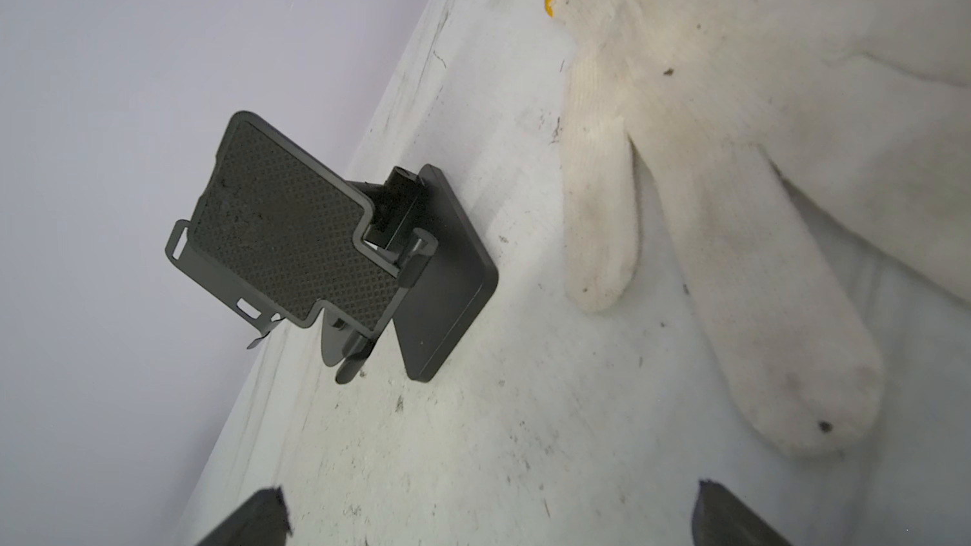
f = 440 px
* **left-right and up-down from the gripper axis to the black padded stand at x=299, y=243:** 3.0 inches to the left; 0.3 inches up
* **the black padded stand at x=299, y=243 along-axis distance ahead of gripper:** 4.3 inches
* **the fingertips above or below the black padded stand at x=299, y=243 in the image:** below
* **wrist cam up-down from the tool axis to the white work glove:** 3.3 inches up
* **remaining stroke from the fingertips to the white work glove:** 2.2 inches
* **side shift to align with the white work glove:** 3.7 inches to the right
